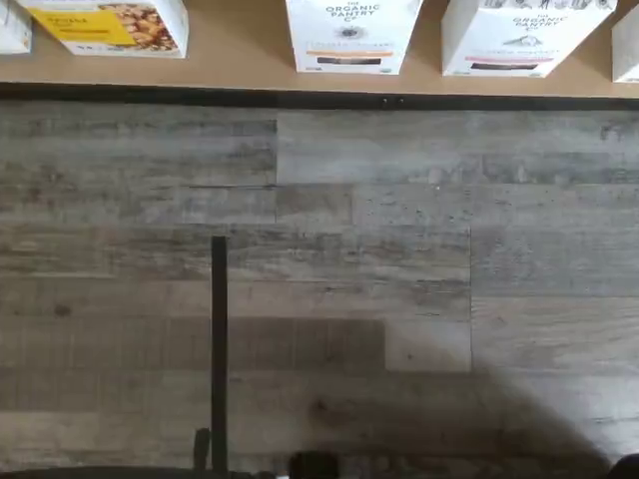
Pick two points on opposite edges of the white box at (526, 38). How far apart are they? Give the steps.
Actual size: about 15.2 cm
Edges: (442, 38), (584, 38)
Size in the image = 584 - 442 = 142 px
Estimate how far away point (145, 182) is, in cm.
77.1
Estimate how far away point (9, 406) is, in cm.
75.7
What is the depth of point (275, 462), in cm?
74.9
